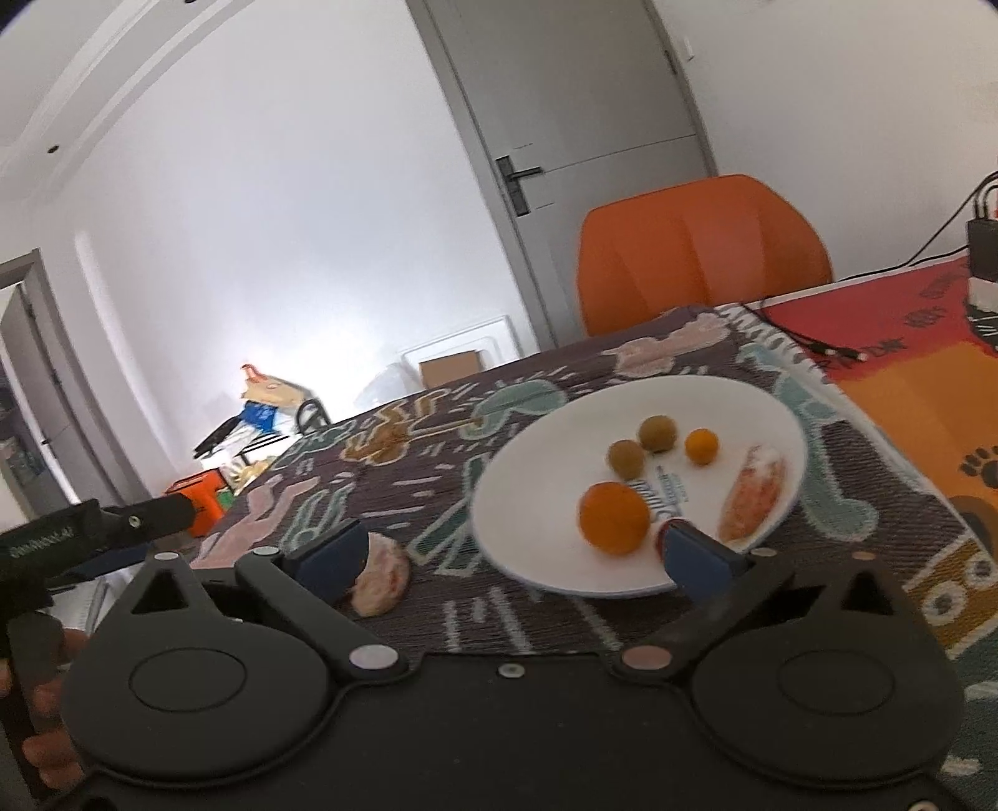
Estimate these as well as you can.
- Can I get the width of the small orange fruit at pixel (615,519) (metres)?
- Around 0.041 m, I'd say.
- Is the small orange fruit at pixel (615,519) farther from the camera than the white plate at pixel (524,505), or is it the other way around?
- The white plate is more distant.
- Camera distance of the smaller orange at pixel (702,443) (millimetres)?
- 283 mm, roughly.
